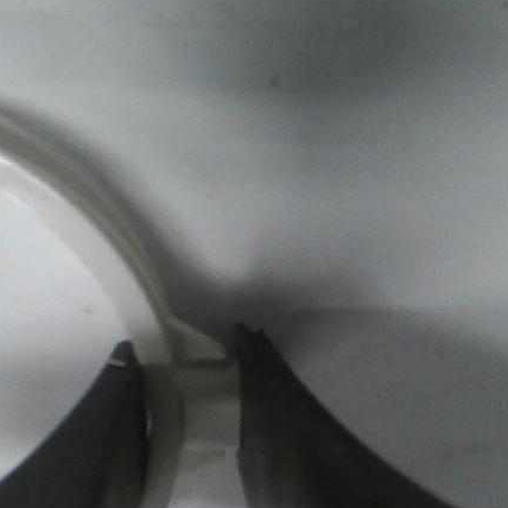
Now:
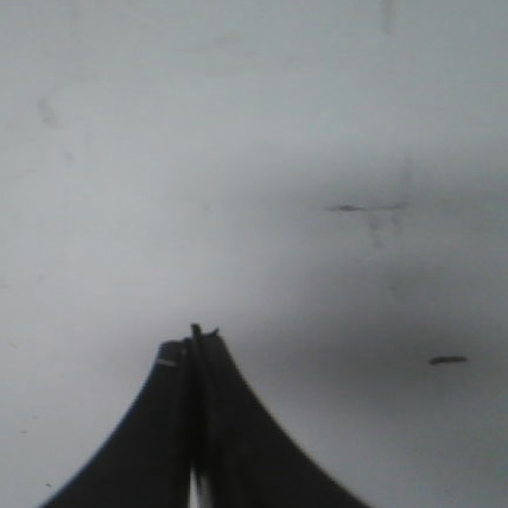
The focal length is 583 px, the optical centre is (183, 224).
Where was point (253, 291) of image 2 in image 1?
out of view
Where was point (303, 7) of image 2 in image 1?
out of view
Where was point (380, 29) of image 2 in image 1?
out of view
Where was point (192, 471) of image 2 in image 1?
on the gripper
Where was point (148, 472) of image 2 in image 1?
on the gripper
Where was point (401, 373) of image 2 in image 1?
out of view
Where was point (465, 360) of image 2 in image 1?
out of view
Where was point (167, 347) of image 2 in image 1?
on the gripper
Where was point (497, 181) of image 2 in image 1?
out of view
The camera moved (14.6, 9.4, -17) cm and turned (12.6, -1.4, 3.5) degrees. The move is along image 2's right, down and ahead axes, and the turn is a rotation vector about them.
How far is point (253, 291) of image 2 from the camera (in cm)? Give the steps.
In image 1: out of view, so can't triangulate
Depth by eye ≈ 27.1 cm
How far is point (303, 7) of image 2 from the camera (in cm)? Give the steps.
In image 1: out of view, so can't triangulate
Depth by eye ≈ 26.5 cm
